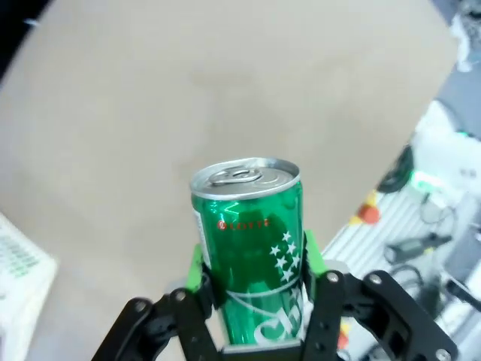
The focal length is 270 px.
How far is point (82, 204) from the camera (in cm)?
36.3
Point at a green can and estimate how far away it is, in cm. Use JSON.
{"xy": [246, 199], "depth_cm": 10.3}
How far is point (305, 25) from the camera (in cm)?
34.6
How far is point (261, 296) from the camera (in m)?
0.114
